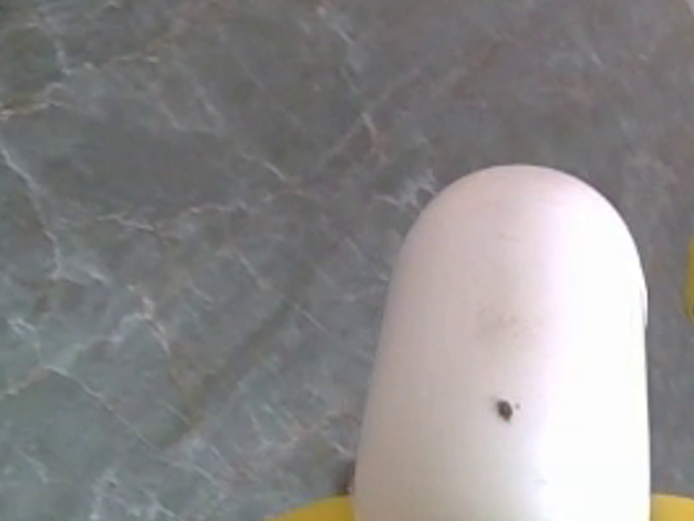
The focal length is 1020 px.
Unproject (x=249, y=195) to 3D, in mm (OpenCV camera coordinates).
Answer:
(-29, -20, 316)

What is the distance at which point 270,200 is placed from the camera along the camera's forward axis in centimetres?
32.1

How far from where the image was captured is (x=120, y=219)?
28.3cm

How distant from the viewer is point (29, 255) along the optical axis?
26.2cm

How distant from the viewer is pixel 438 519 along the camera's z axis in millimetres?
66

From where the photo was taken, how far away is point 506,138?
0.424 meters

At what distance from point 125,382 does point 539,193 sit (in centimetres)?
20.0

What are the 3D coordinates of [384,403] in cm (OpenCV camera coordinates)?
(0.3, 1.0, 7.3)

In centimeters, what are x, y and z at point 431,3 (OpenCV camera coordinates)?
(3.6, -10.9, 42.5)

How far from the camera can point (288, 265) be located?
0.316 meters

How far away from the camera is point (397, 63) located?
0.393 metres

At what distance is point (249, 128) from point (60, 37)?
63 mm

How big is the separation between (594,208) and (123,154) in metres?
0.227

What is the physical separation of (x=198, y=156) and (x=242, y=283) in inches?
1.59

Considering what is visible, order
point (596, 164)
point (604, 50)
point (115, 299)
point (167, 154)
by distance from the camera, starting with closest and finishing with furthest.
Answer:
point (115, 299) < point (167, 154) < point (596, 164) < point (604, 50)

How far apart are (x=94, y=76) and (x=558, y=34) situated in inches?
10.64

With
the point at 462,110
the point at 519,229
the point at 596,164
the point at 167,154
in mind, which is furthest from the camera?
the point at 596,164

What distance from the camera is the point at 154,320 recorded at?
0.278 metres

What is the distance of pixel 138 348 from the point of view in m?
0.271

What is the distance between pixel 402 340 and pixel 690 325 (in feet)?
1.386

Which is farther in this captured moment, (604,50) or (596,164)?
(604,50)

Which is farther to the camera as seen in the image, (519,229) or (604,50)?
(604,50)

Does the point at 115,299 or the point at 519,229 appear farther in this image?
the point at 115,299
